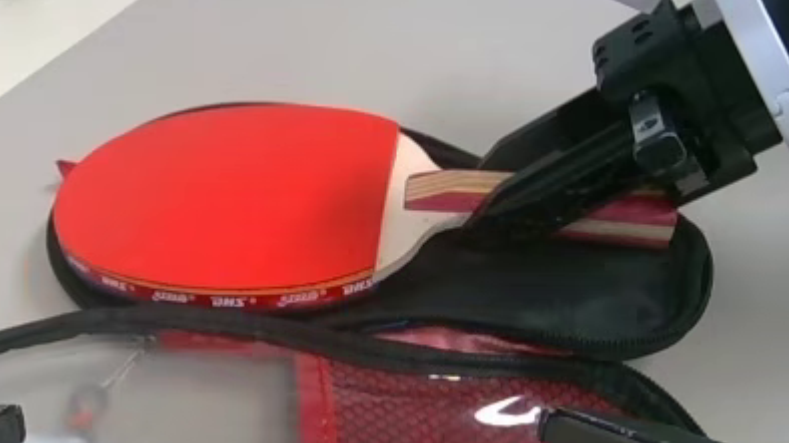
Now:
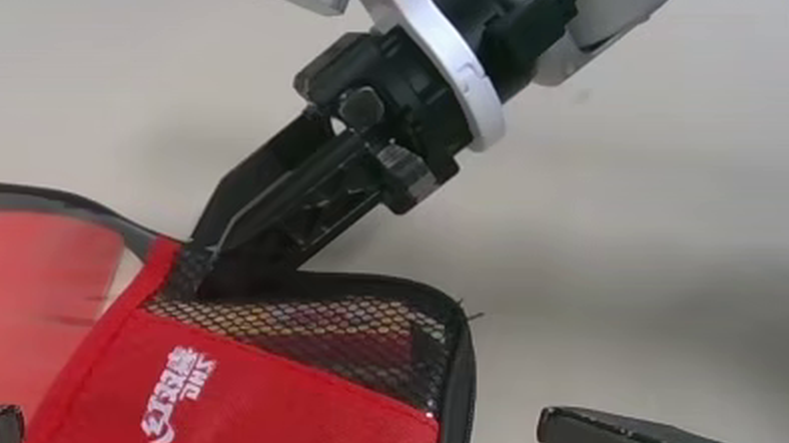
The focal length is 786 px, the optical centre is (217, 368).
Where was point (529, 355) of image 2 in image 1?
[788, 252]
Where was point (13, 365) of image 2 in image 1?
[314, 238]
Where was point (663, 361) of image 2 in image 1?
out of view
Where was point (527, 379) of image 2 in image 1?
[783, 272]
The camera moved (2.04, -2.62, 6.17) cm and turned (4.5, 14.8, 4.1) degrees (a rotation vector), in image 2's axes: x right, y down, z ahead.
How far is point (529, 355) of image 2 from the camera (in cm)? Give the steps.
In image 1: (788, 252)
Lens distortion: too large to triangulate
Depth by eye ≈ 26.5 cm
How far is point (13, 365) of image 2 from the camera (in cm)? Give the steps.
In image 1: (314, 238)
Lens distortion: small
Corrected for the turn = (314, 238) rotated by (-4.5, -14.8, -4.1) degrees = (103, 301)
Disparity in x = 103 - 13 = 90 px
Pixels from centre = 103 - 217 = -114 px
Depth = (focal length * move right - pixels from centre * move ahead) / disparity = (786 * 2.04 - (-114) * 6.17) / 90 = (1603.44 - (-703.38)) / 90 = 2306.82 / 90 = 25.6 cm
